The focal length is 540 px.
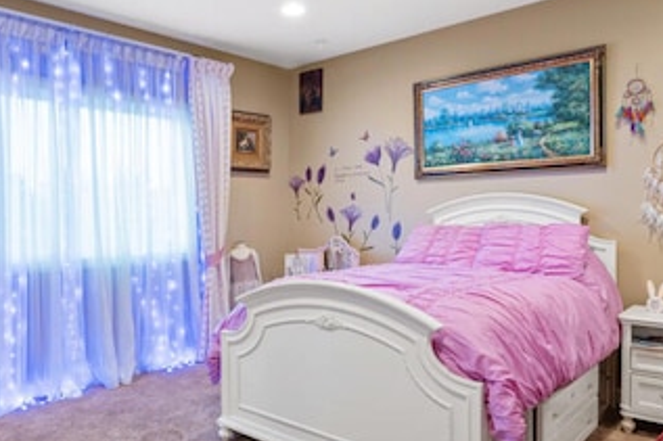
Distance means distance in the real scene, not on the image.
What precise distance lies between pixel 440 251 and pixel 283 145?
2.05 m

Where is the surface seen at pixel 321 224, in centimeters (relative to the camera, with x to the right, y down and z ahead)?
(-12, 4, 497)

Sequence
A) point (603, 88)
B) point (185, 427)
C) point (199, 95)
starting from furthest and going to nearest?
point (199, 95) > point (603, 88) > point (185, 427)

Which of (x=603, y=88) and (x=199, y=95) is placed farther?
(x=199, y=95)

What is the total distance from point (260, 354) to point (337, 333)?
0.53 m

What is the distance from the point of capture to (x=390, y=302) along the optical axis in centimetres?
213

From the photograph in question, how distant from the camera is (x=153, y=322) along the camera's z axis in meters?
3.95

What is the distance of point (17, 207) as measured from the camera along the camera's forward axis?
3.22 meters

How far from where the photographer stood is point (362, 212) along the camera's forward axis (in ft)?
15.4

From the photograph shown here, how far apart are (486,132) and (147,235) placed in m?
2.55

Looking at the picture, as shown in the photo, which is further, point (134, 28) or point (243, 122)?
point (243, 122)

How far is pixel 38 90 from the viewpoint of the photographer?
3326mm

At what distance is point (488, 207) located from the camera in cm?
391

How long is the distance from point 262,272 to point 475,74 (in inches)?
95.6

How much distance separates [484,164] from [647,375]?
1.67 m

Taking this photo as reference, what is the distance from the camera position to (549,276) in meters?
3.14

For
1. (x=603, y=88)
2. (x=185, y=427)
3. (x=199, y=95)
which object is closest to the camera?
(x=185, y=427)

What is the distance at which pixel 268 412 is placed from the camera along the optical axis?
261cm

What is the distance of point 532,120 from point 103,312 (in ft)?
10.4

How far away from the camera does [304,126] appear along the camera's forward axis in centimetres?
508

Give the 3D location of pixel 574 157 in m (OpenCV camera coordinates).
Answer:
(1.52, -0.40, 3.61)

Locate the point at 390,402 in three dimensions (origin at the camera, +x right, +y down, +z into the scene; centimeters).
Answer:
(22, 72, 218)

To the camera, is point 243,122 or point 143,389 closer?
point 143,389
